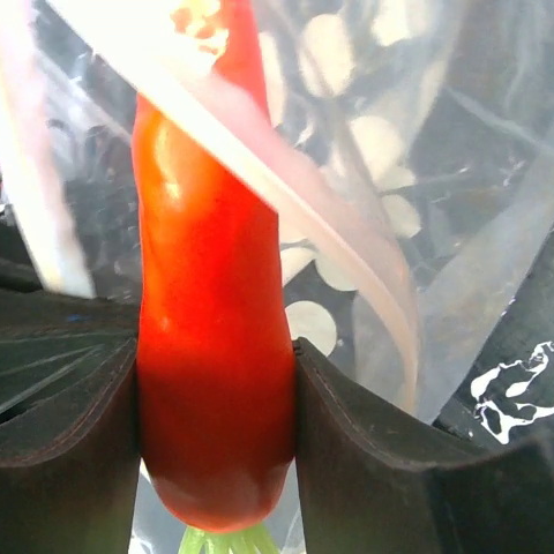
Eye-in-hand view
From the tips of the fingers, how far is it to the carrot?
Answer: 4.5 cm
